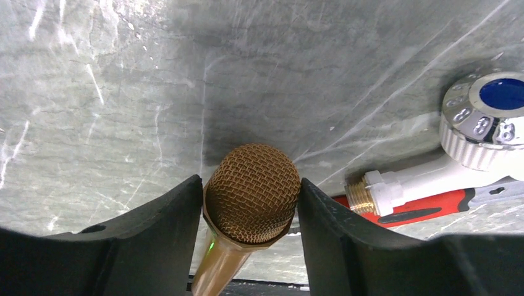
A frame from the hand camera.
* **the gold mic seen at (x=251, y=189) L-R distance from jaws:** right: 0.2 cm
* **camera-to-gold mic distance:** 12.2 cm
